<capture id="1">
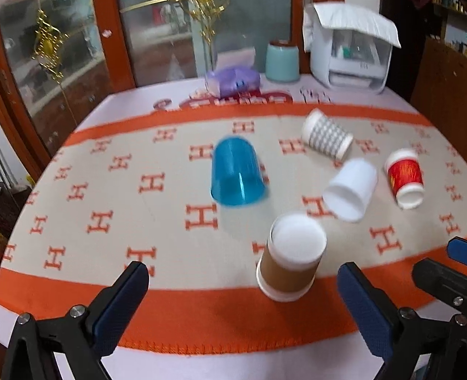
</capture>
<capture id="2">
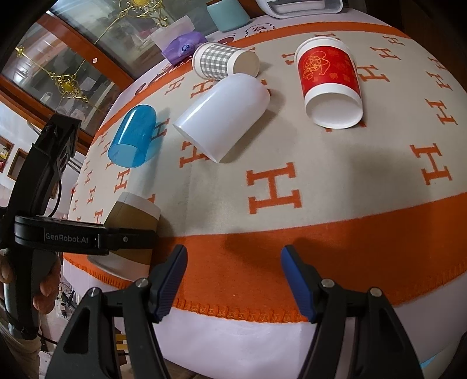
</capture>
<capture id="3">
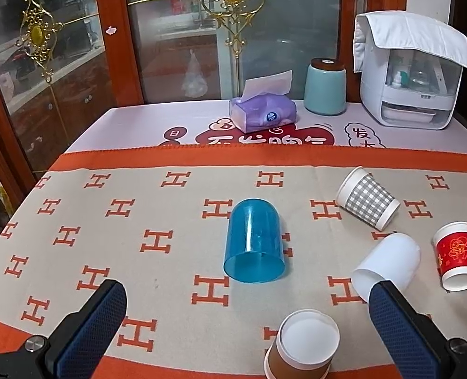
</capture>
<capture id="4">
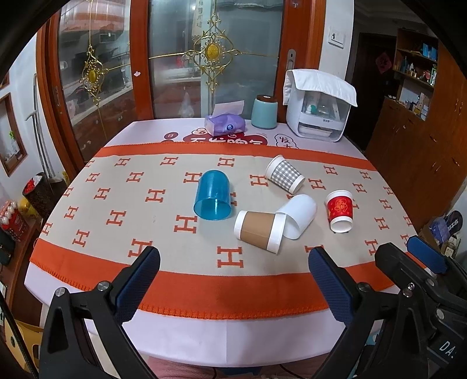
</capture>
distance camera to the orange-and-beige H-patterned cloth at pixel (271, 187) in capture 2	16cm
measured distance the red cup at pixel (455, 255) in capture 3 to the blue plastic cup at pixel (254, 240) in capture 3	27cm
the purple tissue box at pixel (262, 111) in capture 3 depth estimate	64cm
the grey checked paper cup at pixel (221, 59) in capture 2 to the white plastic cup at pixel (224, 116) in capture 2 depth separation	4cm
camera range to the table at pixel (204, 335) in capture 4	21cm
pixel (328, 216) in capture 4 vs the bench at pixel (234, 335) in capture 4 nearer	The bench at pixel (234, 335) in capture 4
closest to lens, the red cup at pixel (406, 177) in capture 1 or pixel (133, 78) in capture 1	The red cup at pixel (406, 177) in capture 1
